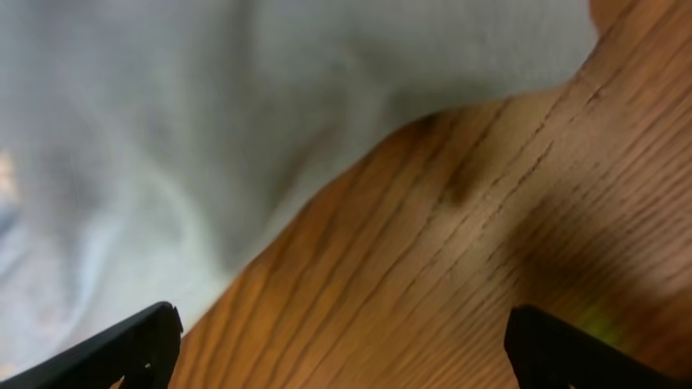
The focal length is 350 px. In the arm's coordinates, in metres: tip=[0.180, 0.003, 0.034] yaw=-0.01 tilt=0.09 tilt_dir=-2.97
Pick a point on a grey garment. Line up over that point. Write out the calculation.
Grey garment: at (190, 108)
Spot straight below the gripper: (353, 236)
Offset right in the image ≈ -0.056 m
Offset up in the image ≈ 0.046 m
Image right, in the arm's axes = (cos(yaw), sin(yaw)) = (cos(-0.01), sin(-0.01)) = (1.000, -0.010)
Image up, in the arm's axes = (-sin(yaw), cos(yaw)) = (0.010, 1.000)
Move = offset right × image right + offset up × image up = -0.056 × (1.000, -0.010) + 0.046 × (0.010, 1.000) = (-0.056, 0.047) m
Goal = tip + move = (0.180, 0.003) + (-0.056, 0.047) = (0.124, 0.050) m
Distance to move = √((-0.056)² + 0.047²) = 0.073 m
Lined up before the move (within 0.02 m)? 0.073 ≥ 0.02, so no
